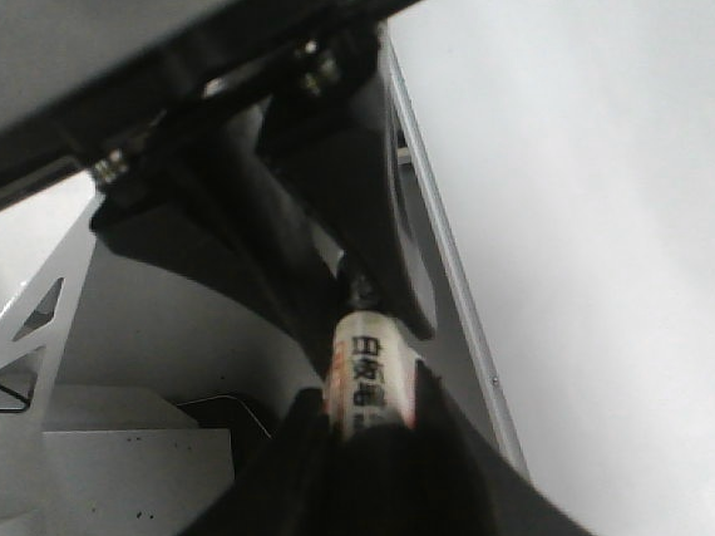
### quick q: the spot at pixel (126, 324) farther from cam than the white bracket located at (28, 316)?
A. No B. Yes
B.

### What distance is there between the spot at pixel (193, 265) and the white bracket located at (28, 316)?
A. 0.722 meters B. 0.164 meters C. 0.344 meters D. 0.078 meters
C.

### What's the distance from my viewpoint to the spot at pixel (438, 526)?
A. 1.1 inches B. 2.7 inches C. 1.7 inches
B.

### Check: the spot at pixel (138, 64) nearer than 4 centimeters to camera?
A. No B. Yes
A.

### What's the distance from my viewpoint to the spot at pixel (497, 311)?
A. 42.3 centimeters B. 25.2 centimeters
A.

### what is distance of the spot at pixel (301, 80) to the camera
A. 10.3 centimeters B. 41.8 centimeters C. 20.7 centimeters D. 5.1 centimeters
A.

